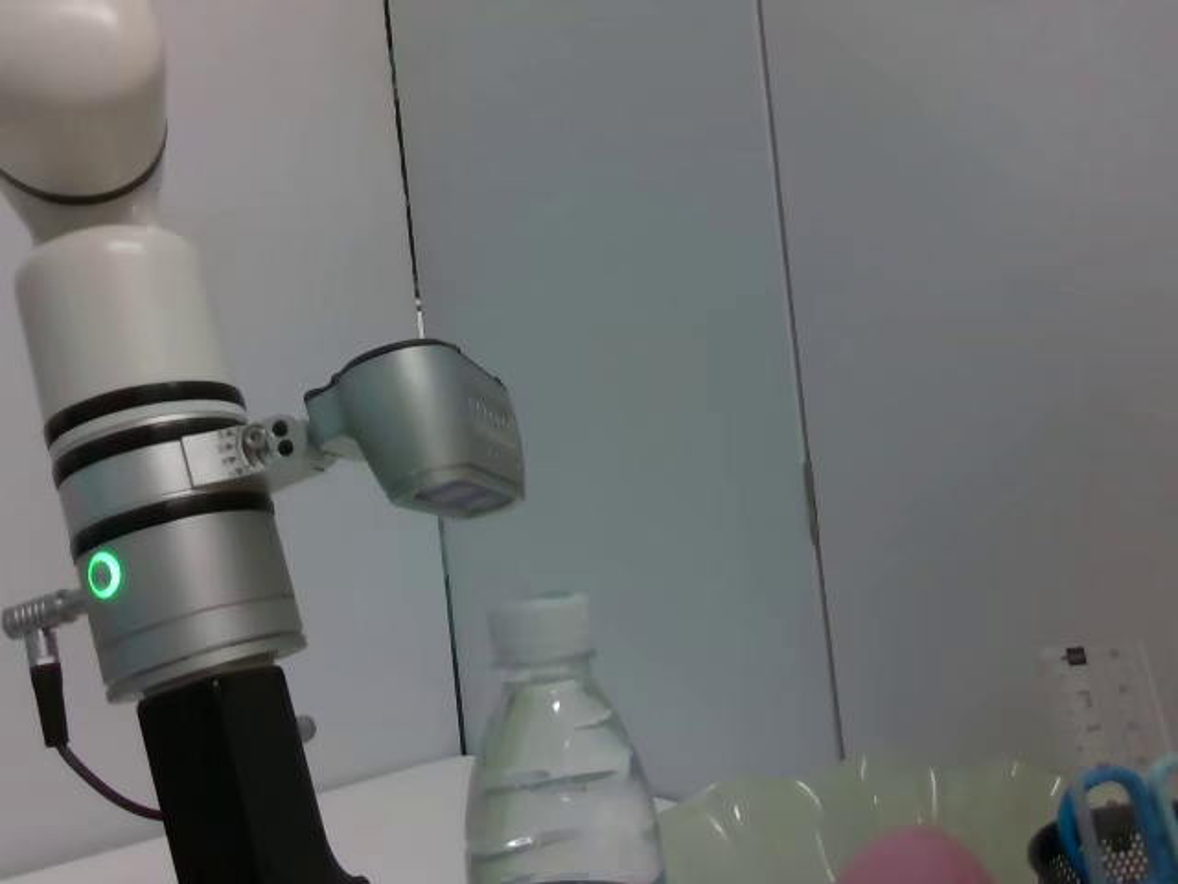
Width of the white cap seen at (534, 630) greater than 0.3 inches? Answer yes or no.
Yes
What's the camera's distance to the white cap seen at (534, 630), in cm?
33.0 centimetres
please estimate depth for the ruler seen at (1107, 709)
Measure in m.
0.312 metres
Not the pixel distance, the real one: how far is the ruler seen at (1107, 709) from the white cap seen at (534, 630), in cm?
16.2 centimetres
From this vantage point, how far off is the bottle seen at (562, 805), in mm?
323 millimetres
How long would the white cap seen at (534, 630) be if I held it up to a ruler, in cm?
2.9 centimetres
